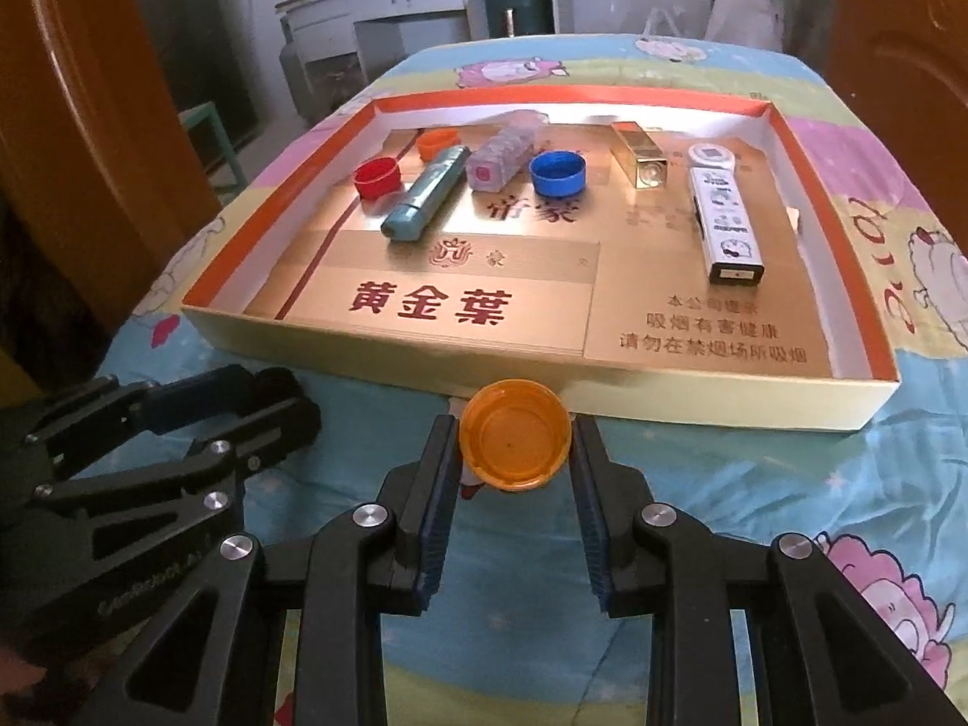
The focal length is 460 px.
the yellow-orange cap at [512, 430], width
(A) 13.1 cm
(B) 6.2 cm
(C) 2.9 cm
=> C
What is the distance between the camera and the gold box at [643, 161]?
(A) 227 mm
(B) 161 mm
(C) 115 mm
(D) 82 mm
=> A
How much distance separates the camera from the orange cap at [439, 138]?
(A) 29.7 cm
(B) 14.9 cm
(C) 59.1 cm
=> A
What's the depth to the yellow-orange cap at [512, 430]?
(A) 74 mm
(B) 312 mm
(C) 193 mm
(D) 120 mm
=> D
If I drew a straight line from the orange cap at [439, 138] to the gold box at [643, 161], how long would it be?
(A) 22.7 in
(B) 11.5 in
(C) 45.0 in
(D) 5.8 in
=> D
